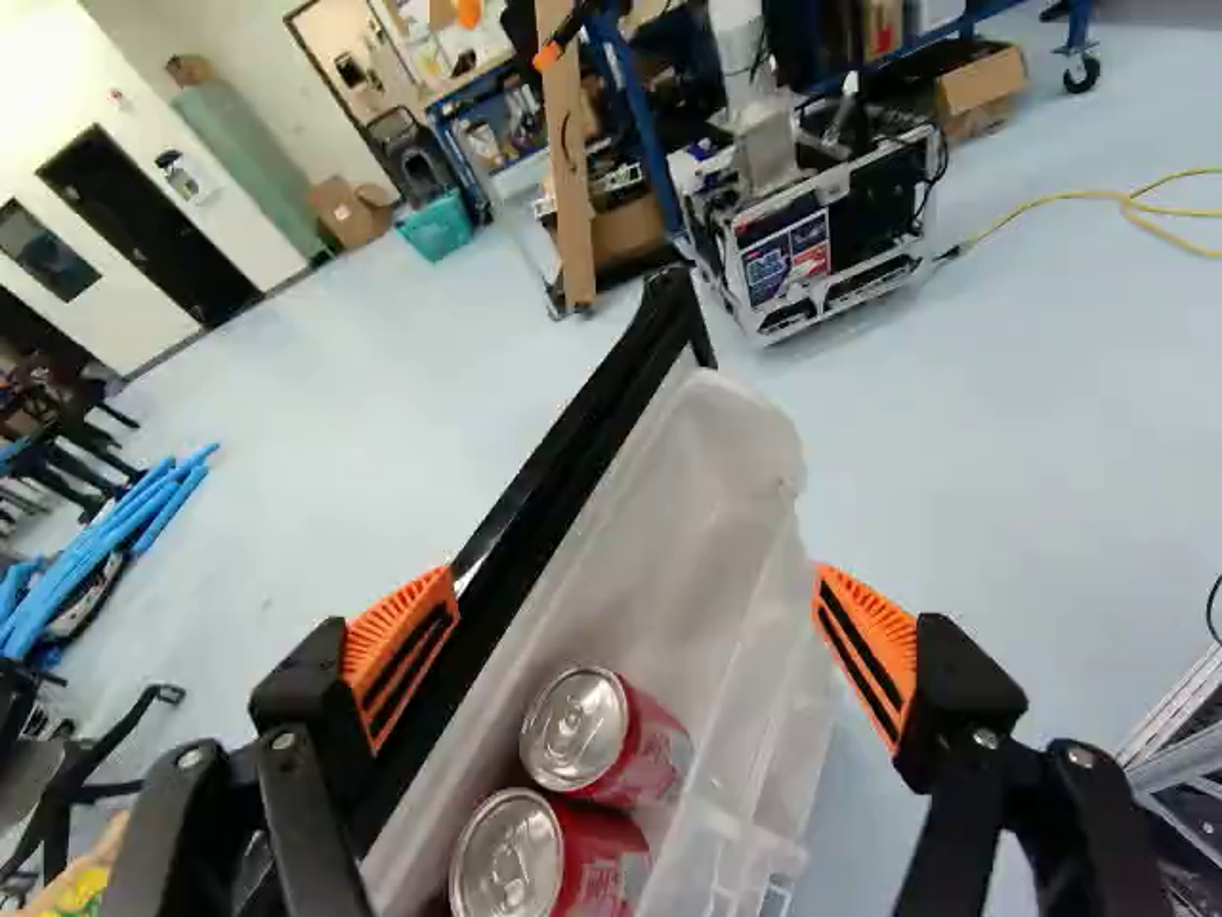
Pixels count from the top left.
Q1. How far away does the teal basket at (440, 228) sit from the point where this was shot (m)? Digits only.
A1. 3.63

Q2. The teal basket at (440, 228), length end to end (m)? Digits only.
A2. 0.49

